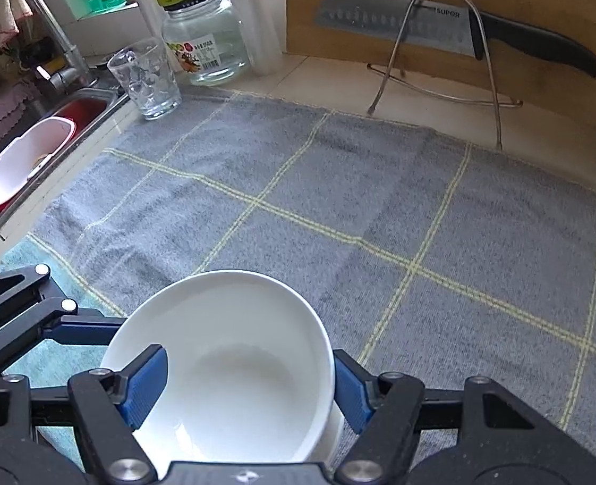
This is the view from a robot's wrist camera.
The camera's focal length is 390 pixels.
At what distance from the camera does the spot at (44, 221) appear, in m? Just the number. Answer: 0.410
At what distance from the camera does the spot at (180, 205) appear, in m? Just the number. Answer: 0.378
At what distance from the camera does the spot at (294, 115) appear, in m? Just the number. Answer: 0.428
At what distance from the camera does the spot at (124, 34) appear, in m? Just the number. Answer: 0.698
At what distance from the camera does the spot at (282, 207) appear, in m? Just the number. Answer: 0.353
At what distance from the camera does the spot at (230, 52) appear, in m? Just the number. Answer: 0.507
